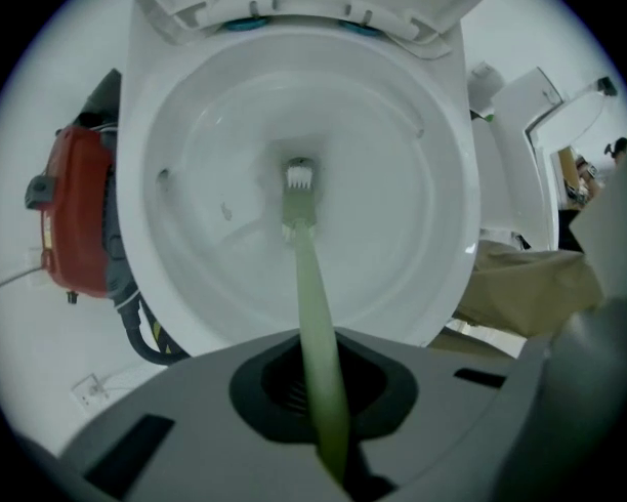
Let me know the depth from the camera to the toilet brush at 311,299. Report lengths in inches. 3.9
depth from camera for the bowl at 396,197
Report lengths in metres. 0.184
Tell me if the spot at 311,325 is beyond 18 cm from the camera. No
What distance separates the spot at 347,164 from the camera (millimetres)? 223
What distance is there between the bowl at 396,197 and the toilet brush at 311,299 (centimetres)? 17.5
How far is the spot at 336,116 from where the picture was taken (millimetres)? 185
